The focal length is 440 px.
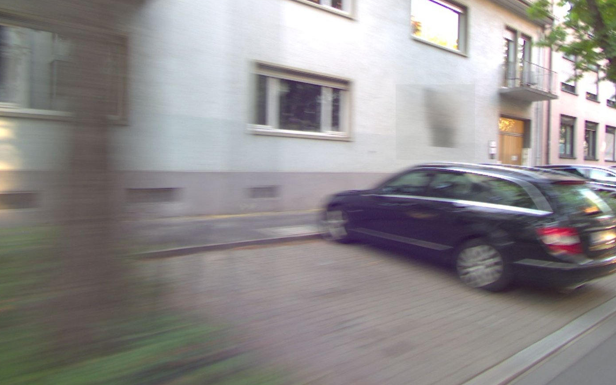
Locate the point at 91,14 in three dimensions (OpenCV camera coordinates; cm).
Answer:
(-95, -75, 189)

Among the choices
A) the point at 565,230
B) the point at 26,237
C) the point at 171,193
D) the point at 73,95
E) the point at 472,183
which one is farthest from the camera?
the point at 171,193

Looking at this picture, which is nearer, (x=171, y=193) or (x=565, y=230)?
(x=565, y=230)

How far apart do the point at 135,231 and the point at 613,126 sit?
26823 millimetres

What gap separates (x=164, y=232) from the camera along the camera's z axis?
684 cm

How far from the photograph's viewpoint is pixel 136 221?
7.82 m

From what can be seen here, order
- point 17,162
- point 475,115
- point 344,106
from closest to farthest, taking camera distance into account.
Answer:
point 17,162 → point 344,106 → point 475,115

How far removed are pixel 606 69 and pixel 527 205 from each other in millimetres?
6651

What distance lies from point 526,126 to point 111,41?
1938 cm

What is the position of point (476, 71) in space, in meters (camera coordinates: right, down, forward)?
(5.90, -4.08, 15.06)

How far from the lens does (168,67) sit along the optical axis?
820cm

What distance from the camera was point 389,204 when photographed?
6379mm

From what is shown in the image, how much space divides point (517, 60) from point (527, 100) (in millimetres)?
1660

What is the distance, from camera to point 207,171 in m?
8.83

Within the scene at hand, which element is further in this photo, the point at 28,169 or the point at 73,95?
the point at 28,169

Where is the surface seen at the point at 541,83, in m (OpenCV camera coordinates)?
(8.89, -3.97, 16.33)

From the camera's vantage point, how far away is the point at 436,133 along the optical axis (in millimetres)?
14730

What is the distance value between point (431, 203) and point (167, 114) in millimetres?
5186

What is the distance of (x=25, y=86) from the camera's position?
1196 centimetres

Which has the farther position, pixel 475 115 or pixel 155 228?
pixel 475 115

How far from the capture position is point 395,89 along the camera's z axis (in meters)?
12.4

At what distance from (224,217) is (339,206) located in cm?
260

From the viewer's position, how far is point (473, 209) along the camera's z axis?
534 cm
